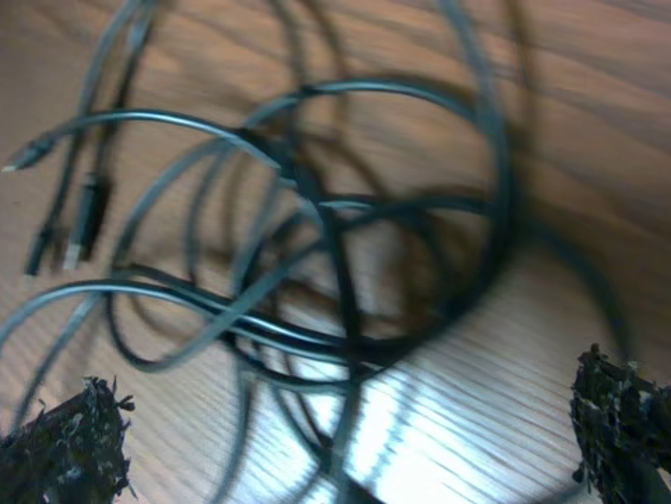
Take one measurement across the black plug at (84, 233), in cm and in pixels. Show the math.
Physical size ≈ 4.5 cm
Endpoints: (76, 266), (100, 176)
Apparent size = √((100 - 76)² + (266 - 176)²) = 93 px
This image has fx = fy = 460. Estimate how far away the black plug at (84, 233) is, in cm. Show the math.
Depth = focal length × physical size / apparent size = 460 × 4.5 / 93 = 22.3 cm
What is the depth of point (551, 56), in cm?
13.5
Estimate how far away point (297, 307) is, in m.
0.168
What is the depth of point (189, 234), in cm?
19.0
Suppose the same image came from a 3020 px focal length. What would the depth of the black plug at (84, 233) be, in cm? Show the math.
Depth = focal length × physical size / apparent size = 3020 × 4.5 / 93 = 146.1 cm
